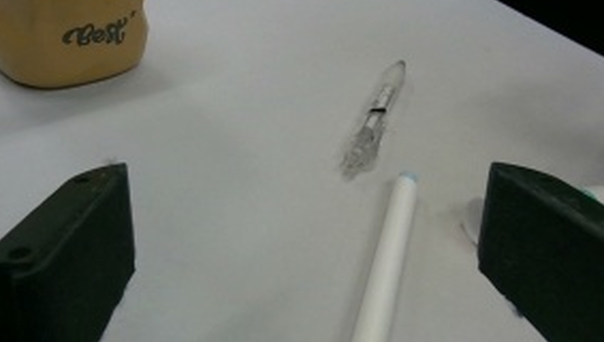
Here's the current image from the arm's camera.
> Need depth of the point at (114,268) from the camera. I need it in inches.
3 inches.
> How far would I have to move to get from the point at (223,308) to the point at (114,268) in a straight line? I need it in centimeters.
9 centimeters.
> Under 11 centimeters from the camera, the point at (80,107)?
No.
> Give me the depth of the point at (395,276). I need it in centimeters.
20 centimeters.
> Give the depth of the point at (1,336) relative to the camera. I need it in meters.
0.06 meters.
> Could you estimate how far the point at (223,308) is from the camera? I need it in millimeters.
171 millimeters.
